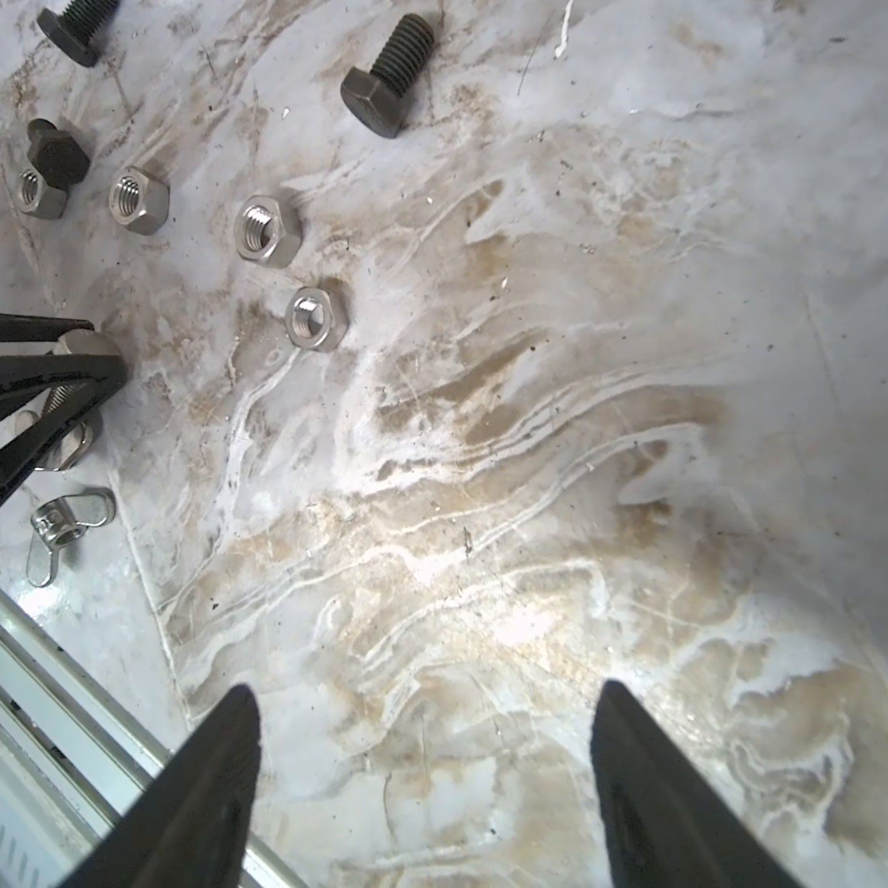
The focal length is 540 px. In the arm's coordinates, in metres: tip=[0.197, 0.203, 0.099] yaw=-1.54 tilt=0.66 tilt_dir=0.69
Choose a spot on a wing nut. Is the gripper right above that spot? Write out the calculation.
Wing nut: at (69, 524)
Going straight down, the gripper lands at: (544, 587)
Gap right in the picture ≈ -0.224 m
Gap up in the picture ≈ 0.004 m
Picture right, in the arm's axes = (cos(yaw), sin(yaw)) = (cos(-1.54), sin(-1.54)) = (0.031, -1.000)
Picture up, in the arm's axes = (-sin(yaw), cos(yaw)) = (1.000, 0.031)
Move = gap right * picture right + gap up * picture up = -0.224 * (0.031, -1.000) + 0.004 * (1.000, 0.031) = (-0.003, 0.224) m
Target = tip + move = (0.197, 0.203) + (-0.003, 0.224) = (0.194, 0.427) m
Length of the move = sqrt((-0.003)^2 + 0.224^2) = 0.224 m
Lined up (within 0.02 m)? 0.224 >= 0.02, so no
